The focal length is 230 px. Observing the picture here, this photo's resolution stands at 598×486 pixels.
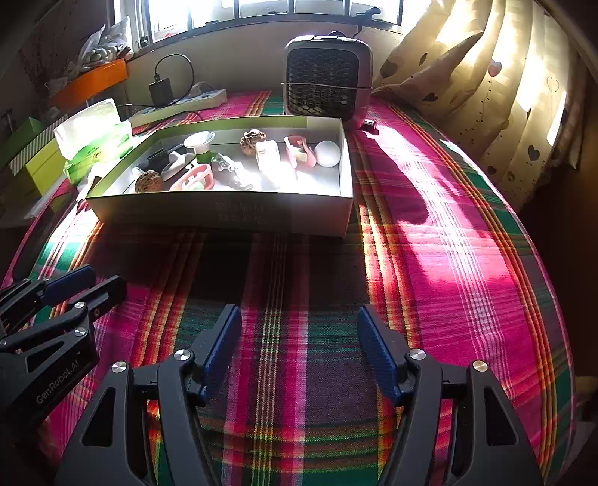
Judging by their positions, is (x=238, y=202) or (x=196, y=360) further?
(x=238, y=202)

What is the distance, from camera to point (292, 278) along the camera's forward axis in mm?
140

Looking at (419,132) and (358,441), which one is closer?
(358,441)

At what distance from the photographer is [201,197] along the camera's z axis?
0.456ft

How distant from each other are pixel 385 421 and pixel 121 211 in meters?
0.242

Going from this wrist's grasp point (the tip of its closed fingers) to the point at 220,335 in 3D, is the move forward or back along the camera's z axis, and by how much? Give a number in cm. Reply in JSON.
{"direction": "back", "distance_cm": 4.4}

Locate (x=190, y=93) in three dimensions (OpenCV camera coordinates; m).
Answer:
(-0.235, -0.347, 0.380)

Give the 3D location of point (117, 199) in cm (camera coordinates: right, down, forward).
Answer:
(-14.8, -4.3, 14.4)

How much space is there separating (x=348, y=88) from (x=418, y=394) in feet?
0.942

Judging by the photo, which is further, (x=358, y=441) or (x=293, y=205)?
(x=293, y=205)

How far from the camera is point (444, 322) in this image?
117mm

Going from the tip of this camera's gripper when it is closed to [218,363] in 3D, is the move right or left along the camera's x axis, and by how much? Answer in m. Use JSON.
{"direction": "left", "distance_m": 0.031}

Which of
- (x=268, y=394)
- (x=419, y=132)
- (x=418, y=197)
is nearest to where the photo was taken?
(x=268, y=394)

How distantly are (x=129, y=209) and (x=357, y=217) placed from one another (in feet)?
0.616

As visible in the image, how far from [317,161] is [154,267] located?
0.556 ft

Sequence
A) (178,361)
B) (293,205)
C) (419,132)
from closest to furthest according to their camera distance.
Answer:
(178,361), (293,205), (419,132)

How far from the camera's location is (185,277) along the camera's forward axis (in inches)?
5.51

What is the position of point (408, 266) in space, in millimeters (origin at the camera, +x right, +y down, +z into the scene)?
(76, 11, 143)

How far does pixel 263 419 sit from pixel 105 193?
245 mm

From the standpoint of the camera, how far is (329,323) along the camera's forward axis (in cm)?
12.1

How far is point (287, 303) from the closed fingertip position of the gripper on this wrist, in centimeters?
0.9

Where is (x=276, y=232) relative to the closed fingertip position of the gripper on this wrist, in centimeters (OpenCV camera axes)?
(-1.6, -5.0, 3.1)

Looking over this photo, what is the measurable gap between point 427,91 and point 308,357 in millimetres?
571

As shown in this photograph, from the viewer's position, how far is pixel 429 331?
0.375 ft

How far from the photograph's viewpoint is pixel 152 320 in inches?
4.70

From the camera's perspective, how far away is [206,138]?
199 millimetres

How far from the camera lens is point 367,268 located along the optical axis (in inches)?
5.62
